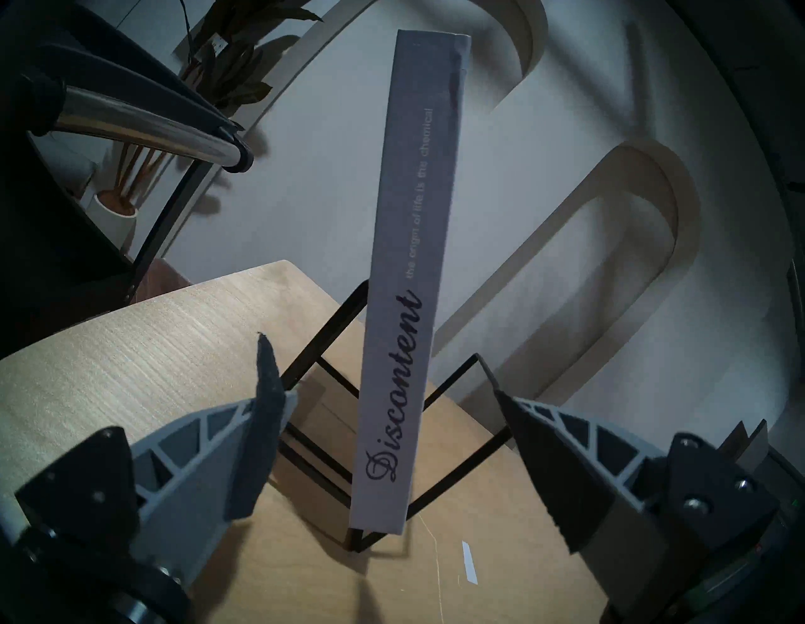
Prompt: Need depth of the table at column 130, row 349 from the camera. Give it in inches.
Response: approximately 6.9 in

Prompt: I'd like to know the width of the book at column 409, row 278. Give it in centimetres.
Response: approximately 2.9 cm

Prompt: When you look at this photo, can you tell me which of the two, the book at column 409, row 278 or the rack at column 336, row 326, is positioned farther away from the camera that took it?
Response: the rack

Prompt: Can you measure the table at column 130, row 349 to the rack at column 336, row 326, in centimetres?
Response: approximately 14.3 cm

